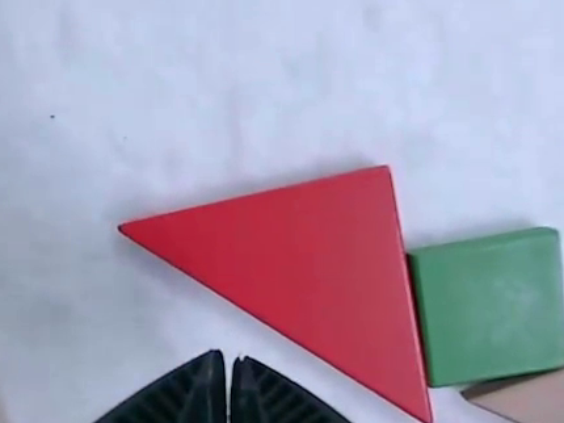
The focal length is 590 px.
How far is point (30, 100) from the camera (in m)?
0.160
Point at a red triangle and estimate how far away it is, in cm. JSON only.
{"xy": [304, 264], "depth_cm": 15.8}
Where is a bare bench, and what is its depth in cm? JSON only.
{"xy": [214, 47], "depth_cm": 15.5}
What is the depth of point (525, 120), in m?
0.155
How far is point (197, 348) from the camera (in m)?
0.172
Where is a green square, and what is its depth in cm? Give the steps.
Location: (488, 305)
Edge pixels: (419, 319), (563, 296)
Size in pixels = √((563 − 419)² + (319 − 296)²) = 146 px
Physical size ≈ 3.7 cm
Depth = focal length × physical size / size in pixels = 590 × 3.7 / 146 = 15.0 cm
